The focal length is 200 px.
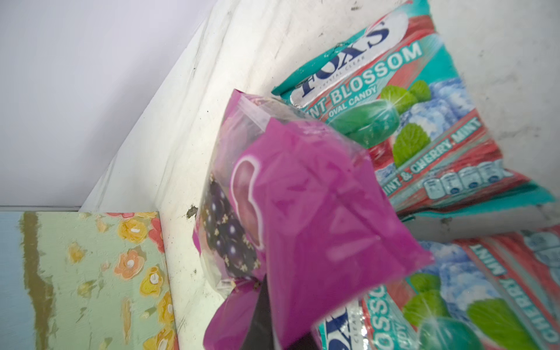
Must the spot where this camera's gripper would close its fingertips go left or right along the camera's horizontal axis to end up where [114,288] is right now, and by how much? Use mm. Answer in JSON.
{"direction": "left", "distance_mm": 194}

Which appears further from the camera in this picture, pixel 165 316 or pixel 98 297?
pixel 165 316

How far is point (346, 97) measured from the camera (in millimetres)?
150

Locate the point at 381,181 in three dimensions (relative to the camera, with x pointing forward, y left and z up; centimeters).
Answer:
(13.3, -7.2, -0.7)

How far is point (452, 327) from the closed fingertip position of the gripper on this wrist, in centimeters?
9.3

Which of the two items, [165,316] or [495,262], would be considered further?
[165,316]

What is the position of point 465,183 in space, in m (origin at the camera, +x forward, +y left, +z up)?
(0.110, -0.107, -0.007)

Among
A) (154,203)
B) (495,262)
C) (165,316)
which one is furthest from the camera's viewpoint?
(154,203)

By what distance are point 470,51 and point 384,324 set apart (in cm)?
18.3

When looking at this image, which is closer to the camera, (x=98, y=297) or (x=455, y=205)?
(x=455, y=205)

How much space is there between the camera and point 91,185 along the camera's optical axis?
1.905 feet

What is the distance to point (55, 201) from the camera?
1.890 feet

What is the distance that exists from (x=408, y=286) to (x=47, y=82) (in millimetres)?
579

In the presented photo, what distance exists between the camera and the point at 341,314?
132 millimetres

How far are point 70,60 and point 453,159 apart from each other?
53.8 cm

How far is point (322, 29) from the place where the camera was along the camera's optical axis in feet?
0.692

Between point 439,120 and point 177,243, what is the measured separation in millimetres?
336

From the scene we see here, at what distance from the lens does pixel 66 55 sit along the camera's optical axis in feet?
1.084

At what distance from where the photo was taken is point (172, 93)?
371mm

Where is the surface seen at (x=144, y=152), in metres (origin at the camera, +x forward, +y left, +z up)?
(0.404, 0.272, 0.034)

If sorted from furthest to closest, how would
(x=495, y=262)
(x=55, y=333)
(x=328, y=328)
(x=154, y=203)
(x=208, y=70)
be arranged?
1. (x=154, y=203)
2. (x=208, y=70)
3. (x=55, y=333)
4. (x=328, y=328)
5. (x=495, y=262)

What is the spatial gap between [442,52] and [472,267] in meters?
0.118

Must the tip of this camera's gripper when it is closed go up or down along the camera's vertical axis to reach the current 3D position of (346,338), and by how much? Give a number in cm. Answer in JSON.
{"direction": "down", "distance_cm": 5.1}

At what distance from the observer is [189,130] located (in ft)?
1.065

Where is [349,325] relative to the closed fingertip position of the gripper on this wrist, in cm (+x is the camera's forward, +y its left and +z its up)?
(3.2, -4.7, -4.3)

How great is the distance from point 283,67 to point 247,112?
0.144 metres

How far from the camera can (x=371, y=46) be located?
0.144 metres
